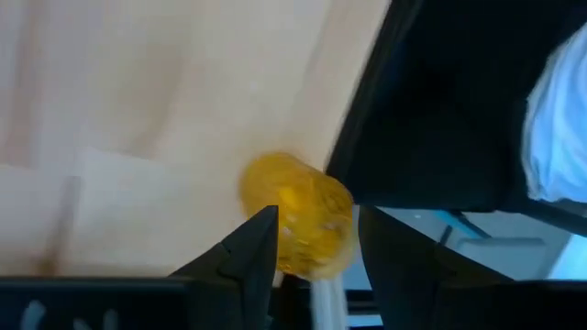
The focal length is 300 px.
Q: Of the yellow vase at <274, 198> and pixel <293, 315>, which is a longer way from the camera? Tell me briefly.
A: Pixel <293, 315>, by depth.
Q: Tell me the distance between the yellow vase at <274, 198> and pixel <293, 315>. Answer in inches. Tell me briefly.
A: About 6.2 inches.
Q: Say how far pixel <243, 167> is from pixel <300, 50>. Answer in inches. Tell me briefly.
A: About 4.1 inches apart.
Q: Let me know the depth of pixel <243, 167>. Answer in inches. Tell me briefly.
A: 9.8 inches or so.
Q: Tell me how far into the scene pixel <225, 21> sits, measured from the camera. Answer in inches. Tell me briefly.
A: Maybe 8.2 inches.
